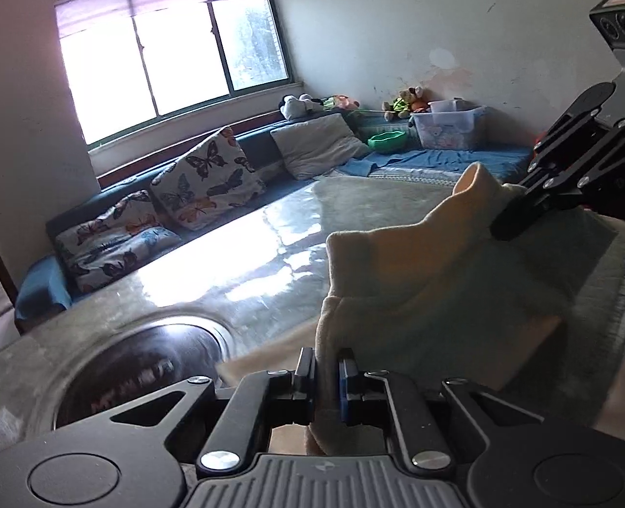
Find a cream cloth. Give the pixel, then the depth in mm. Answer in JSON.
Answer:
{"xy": [422, 277], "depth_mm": 160}

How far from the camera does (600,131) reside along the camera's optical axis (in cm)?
16.2

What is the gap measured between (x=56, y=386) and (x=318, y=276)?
1.256ft

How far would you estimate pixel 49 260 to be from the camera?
154.0 cm

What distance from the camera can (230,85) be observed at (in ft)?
9.65

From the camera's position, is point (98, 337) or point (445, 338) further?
point (98, 337)

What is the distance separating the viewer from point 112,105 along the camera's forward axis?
2397 millimetres

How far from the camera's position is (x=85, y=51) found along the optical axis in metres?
2.11

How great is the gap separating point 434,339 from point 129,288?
0.56 m

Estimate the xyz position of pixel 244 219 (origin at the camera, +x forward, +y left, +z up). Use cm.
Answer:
(73.9, 14.1, 7.2)

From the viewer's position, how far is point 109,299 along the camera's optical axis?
21.80 inches

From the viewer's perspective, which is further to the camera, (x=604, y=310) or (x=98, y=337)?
(x=98, y=337)

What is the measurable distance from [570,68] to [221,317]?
82.95 inches

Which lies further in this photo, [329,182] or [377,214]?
[329,182]

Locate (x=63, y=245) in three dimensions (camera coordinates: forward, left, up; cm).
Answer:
(162.1, 135.2, 5.9)

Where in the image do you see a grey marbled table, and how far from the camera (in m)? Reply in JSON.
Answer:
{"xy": [276, 243], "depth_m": 0.582}

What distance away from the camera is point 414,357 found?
154 millimetres

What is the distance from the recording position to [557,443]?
0.05 metres

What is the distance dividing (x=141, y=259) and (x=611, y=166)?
1.81 meters
